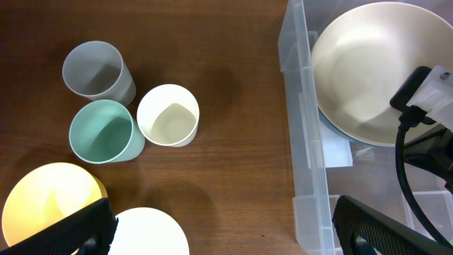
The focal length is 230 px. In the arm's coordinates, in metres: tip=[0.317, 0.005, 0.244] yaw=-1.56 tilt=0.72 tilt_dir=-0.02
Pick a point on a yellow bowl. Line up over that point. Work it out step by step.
Yellow bowl: at (59, 188)
Where the gripper would land: (221, 195)
Error right in the picture: about -0.235 m
Error up in the picture: about 0.006 m
Picture right, in the arm's axes = (cos(yaw), sin(yaw)) = (cos(-1.56), sin(-1.56)) = (0.011, -1.000)
Picture up, in the arm's axes = (-sin(yaw), cos(yaw)) = (1.000, 0.011)
Move = error right * picture right + error up * picture up = -0.235 * (0.011, -1.000) + 0.006 * (1.000, 0.011) = (0.003, 0.235) m
New position = tip + move = (0.317, 0.005) + (0.003, 0.235) = (0.320, 0.240) m
Distance to move = sqrt(0.003^2 + 0.235^2) = 0.235 m
Lined up before moving (within 0.02 m)? 0.235 >= 0.02, so no
